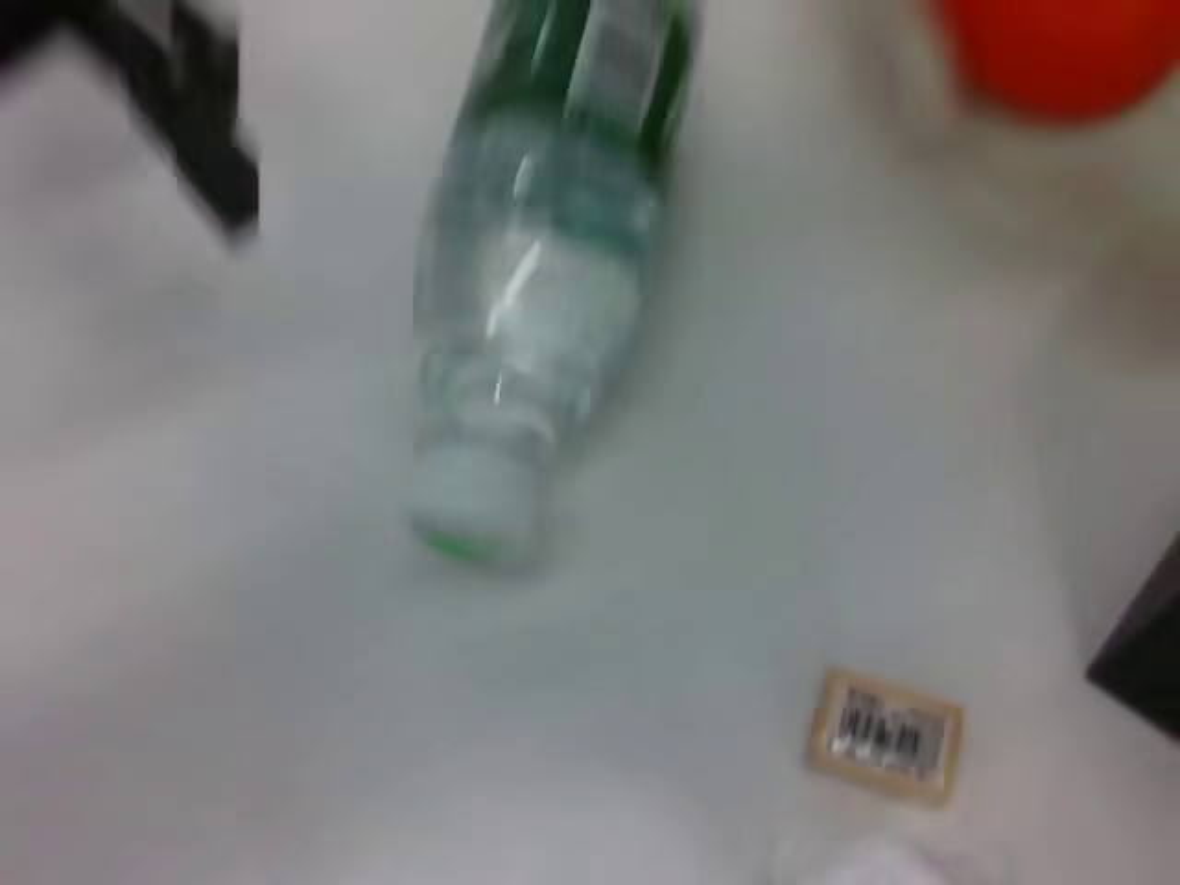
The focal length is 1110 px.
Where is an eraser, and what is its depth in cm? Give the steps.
Pixel: (885, 729)
Edge pixels: (872, 787), (903, 687)
Span in the image = √((903 − 872)² + (787 − 687)²) = 105 px
Real span ≈ 2.4 cm
Depth = focal length × real span ÷ span in the image = 1110 × 2.4 ÷ 105 = 25.4 cm
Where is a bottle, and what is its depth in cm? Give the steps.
Pixel: (555, 259)
Edge pixels: (420, 243), (645, 295)
Span in the image = √((645 − 420)² + (295 − 243)²) = 231 px
Real span ≈ 5.9 cm
Depth = focal length × real span ÷ span in the image = 1110 × 5.9 ÷ 231 = 28.4 cm
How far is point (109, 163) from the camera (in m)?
0.355
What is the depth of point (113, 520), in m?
0.302
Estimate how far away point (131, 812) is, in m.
0.269
